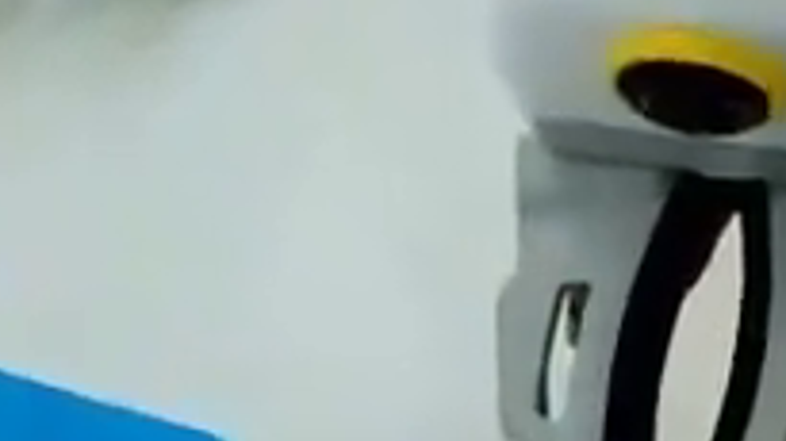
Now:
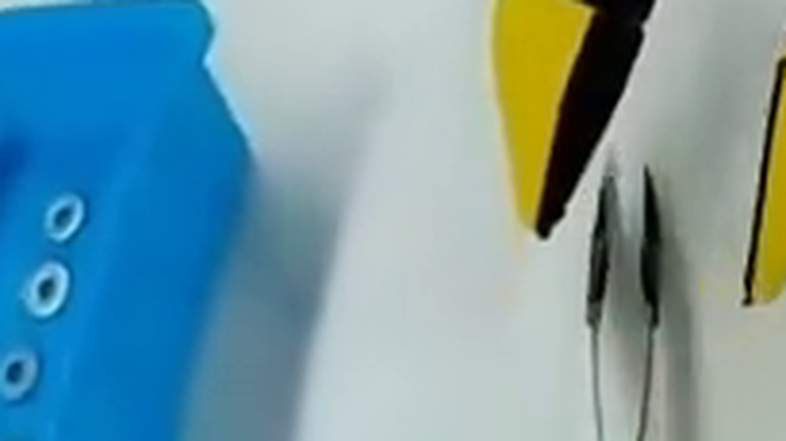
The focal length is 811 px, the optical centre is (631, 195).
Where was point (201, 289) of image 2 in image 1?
out of view
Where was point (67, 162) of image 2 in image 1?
out of view
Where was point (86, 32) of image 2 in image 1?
[132, 435]
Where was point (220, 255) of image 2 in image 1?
out of view
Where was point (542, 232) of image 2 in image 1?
out of view
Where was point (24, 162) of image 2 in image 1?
out of view
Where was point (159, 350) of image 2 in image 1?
out of view
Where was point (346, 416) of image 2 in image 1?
out of view
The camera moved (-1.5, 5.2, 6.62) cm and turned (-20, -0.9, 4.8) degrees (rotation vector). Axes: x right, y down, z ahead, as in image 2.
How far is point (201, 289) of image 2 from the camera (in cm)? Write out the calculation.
In image 1: out of view, so can't triangulate
Depth by eye ≈ 17.6 cm
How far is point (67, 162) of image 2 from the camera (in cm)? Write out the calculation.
In image 1: out of view, so can't triangulate
Depth by eye ≈ 20.1 cm
